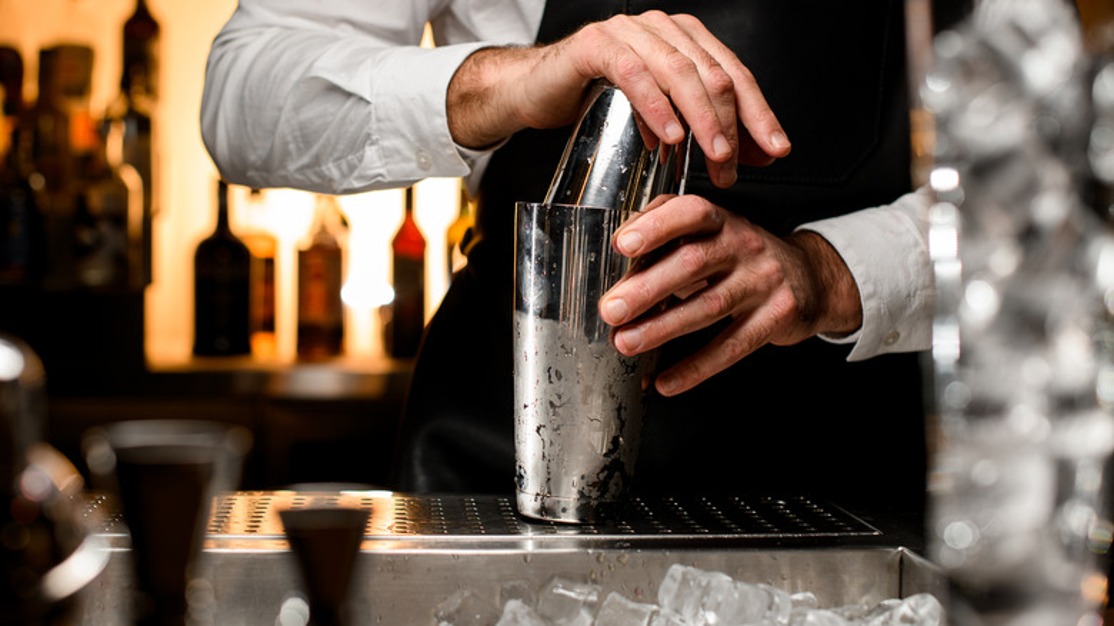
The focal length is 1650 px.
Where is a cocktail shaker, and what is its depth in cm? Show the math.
Pixel: (570, 326)
Edges: (557, 519), (609, 86)
Span in pixels = sqrt((609 - 557)**2 + (519 - 86)**2) = 436 px
Physical span ~ 23.5 cm
Depth = focal length * physical span / span in pixels = 1650 * 23.5 / 436 = 88.9 cm
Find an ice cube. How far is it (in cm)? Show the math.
Pixel: (687, 590)
Edges: (659, 603), (723, 573)
Span in pixels = sqrt((723 - 659)**2 + (603 - 573)**2) = 71 px
Physical span ~ 3.6 cm
Depth = focal length * physical span / span in pixels = 1650 * 3.6 / 71 = 83.7 cm
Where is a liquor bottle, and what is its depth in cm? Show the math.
Pixel: (57, 155)
Edges: (54, 286), (57, 46)
Span in pixels = sqrt((57 - 54)**2 + (286 - 46)**2) = 240 px
Physical span ~ 27.5 cm
Depth = focal length * physical span / span in pixels = 1650 * 27.5 / 240 = 189.1 cm
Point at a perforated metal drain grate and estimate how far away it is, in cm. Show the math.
Pixel: (507, 520)
Edges: (90, 503), (879, 532)
Span in pixels = sqrt((879 - 90)**2 + (532 - 503)**2) = 790 px
Physical span ~ 45.5 cm
Depth = focal length * physical span / span in pixels = 1650 * 45.5 / 790 = 95.0 cm
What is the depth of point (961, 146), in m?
0.562
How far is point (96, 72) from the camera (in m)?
1.954
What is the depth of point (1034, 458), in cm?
56.1
